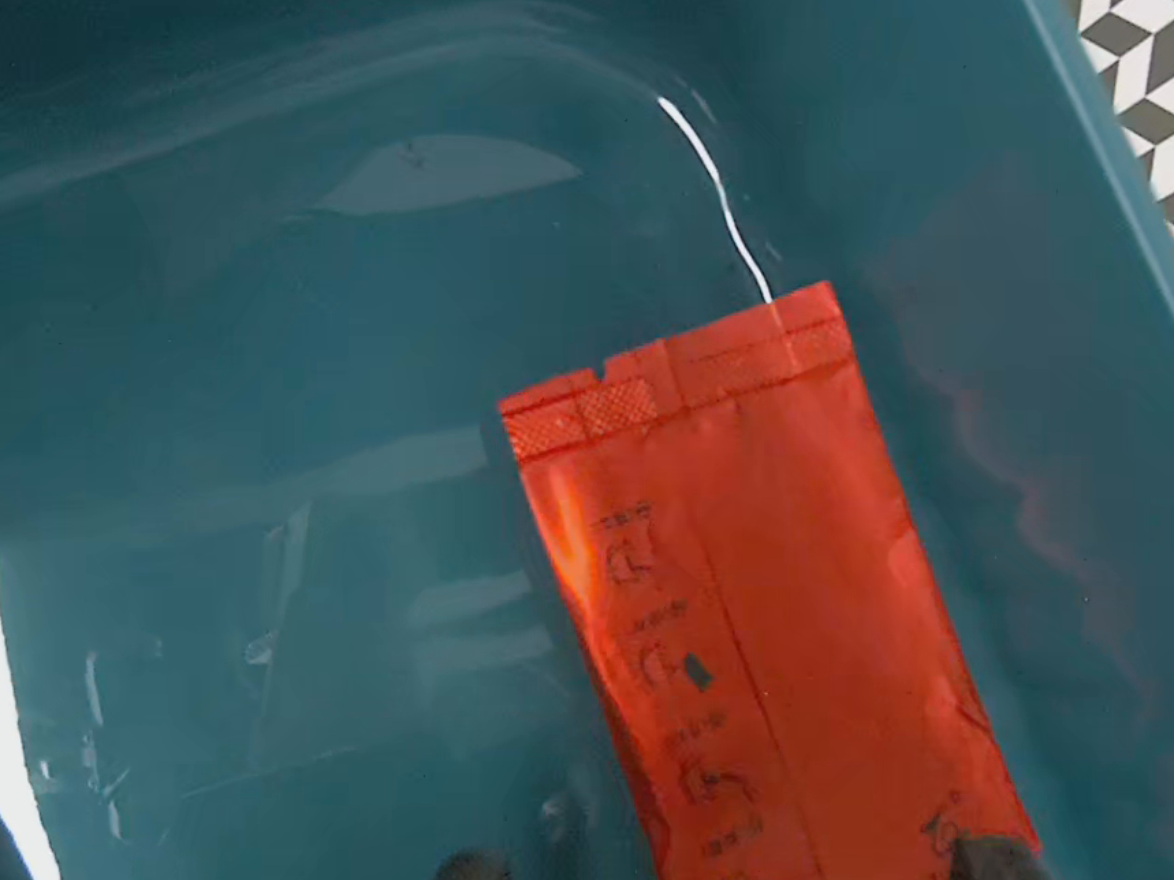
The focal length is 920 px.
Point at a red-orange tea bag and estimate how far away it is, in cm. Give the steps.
Location: (707, 469)
Edge pixels: (624, 764), (955, 643)
Size in pixels = √((955 − 624)² + (764 − 643)²) = 352 px
Physical size ≈ 5.2 cm
Depth = focal length × physical size ÷ size in pixels = 920 × 5.2 ÷ 352 = 13.6 cm
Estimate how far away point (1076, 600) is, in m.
0.13
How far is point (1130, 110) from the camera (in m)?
0.50
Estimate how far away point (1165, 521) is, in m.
0.11
